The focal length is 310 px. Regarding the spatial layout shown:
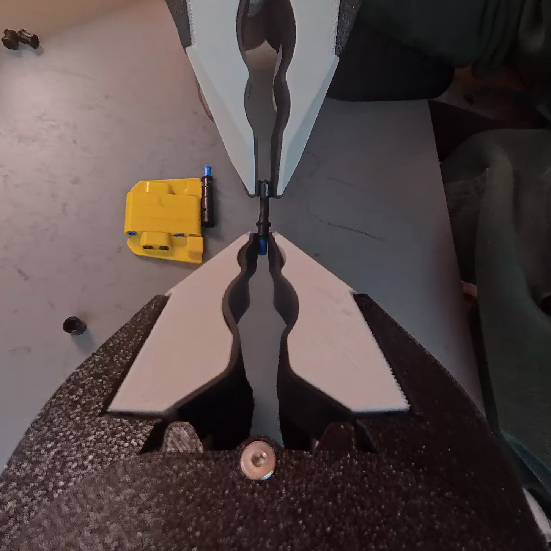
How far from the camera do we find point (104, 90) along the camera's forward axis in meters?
0.185

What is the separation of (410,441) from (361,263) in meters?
0.153

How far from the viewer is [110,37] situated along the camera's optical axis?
0.199 m

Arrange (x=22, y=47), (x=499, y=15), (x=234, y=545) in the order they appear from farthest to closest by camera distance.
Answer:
(x=499, y=15) > (x=22, y=47) > (x=234, y=545)

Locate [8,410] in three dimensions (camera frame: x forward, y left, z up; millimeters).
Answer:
(124, 109, -55)

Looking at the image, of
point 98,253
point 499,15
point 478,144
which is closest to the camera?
point 98,253

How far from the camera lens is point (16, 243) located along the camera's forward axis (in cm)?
14.4

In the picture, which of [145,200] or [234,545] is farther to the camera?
[145,200]

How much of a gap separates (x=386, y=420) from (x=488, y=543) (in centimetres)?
2.2

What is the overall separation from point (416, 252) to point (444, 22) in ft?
0.596

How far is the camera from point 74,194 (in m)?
0.159

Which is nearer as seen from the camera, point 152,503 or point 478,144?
point 152,503

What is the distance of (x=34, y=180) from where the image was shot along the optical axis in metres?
0.155

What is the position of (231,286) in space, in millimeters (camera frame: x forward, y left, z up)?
(99, 14, -3)

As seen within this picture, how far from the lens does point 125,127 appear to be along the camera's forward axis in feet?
0.597

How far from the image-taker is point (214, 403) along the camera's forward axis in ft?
0.226

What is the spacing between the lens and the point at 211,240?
176 millimetres

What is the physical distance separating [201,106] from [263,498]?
223mm

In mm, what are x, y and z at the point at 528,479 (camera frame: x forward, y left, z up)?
(182, -143, -115)

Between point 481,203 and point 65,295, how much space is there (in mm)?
274

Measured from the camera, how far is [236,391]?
0.242ft

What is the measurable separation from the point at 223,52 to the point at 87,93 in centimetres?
11.4
